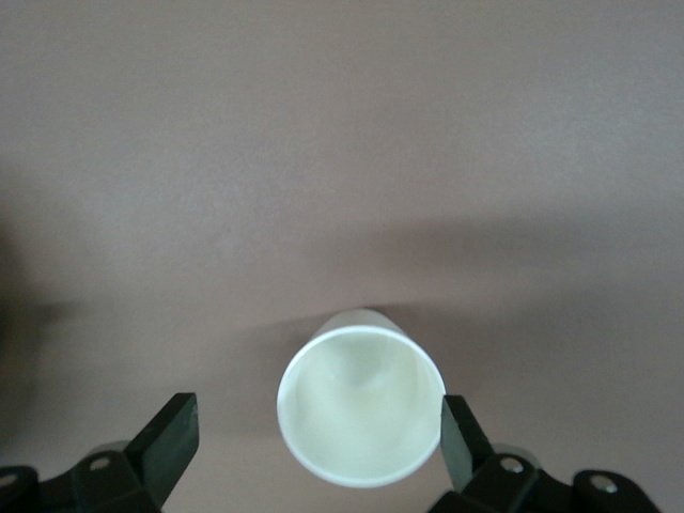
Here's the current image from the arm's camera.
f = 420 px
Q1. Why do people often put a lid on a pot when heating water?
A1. A lid traps heat and steam, so the water boils sooner.

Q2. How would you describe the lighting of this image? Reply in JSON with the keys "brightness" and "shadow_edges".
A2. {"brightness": "dim", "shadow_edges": "soft"}

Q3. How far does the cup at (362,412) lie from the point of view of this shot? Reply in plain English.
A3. Estimated at 24.6cm.

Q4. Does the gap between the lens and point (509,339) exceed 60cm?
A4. No.

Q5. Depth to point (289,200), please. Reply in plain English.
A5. About 26.0cm.

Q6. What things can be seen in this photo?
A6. A white cup, a plain greyish surface and two black gripper fingers are in view.

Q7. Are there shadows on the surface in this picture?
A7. Yes, there are soft, dark shadows on the surface.

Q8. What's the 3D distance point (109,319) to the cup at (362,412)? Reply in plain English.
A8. About 17.4cm.

